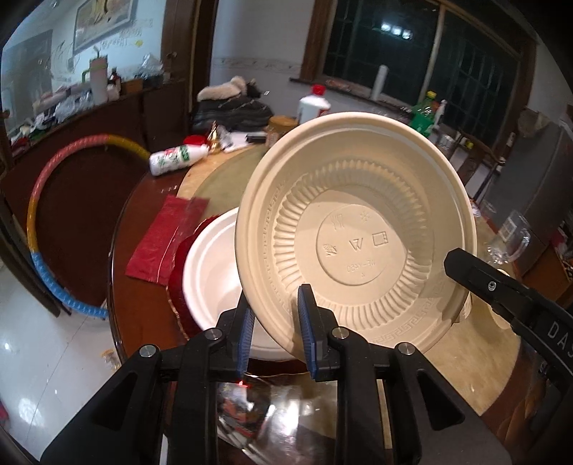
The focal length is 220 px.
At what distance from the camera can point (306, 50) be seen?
3.959ft

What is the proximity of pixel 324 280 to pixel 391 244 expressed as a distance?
57 millimetres

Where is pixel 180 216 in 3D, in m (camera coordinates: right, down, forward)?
(-0.159, -0.031, 0.346)

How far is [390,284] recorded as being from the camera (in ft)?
0.46

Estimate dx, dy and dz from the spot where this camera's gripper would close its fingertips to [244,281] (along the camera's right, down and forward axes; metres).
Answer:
(-0.014, -0.013, -0.031)

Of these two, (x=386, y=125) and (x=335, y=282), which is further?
(x=335, y=282)

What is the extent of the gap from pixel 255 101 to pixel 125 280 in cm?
62.5

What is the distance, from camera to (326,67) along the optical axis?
136.7 centimetres

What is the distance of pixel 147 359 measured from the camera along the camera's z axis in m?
0.06

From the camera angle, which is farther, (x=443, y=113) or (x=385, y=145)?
(x=443, y=113)

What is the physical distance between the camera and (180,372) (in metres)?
0.06

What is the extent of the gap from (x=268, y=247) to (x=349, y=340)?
0.222ft

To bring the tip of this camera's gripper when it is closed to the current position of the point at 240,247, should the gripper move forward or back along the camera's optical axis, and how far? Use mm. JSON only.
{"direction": "back", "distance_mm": 28}

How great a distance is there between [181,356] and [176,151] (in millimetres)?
481

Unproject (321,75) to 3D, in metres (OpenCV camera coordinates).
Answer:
(0.361, -1.269, 1.403)

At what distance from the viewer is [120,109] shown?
79.6cm

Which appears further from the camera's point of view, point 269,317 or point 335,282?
point 335,282

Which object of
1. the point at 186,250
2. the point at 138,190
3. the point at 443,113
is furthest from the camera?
the point at 443,113

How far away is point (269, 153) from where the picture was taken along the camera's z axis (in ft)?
0.36

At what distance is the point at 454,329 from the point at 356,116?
0.40 m

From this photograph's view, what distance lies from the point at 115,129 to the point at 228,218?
113.1cm

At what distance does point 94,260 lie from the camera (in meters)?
0.85

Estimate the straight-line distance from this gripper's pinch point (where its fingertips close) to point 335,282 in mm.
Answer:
43

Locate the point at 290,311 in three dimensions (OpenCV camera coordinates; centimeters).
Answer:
(0.8, 4.3, 11.8)

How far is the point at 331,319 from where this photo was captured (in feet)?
0.29

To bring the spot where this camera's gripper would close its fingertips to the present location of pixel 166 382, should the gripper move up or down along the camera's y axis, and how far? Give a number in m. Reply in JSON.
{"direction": "down", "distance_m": 0.020}

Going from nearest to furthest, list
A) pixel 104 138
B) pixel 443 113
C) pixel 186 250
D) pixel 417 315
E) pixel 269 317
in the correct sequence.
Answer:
pixel 269 317, pixel 417 315, pixel 186 250, pixel 104 138, pixel 443 113
